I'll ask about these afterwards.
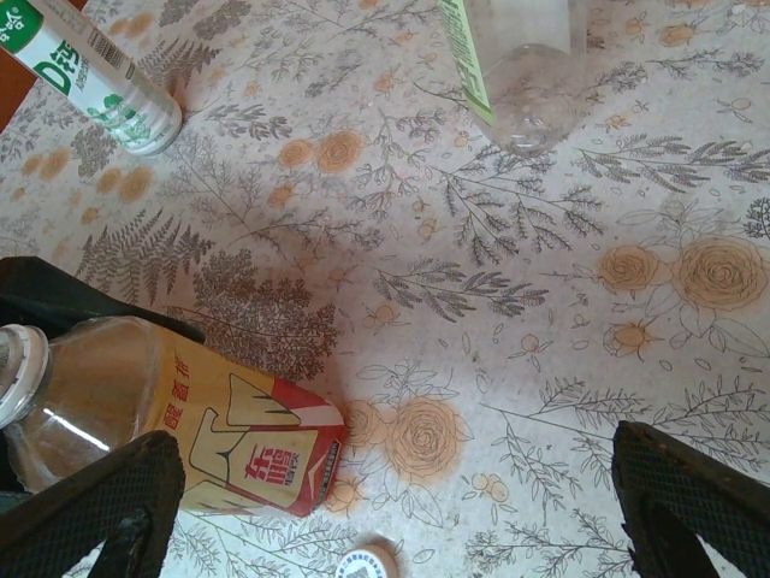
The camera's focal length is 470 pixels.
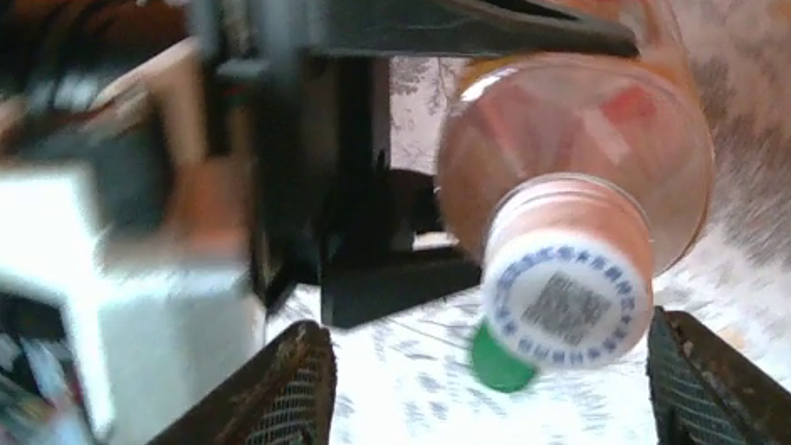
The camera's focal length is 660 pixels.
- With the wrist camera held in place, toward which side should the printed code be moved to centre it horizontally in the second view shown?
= left
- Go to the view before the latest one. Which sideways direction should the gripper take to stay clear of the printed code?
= right
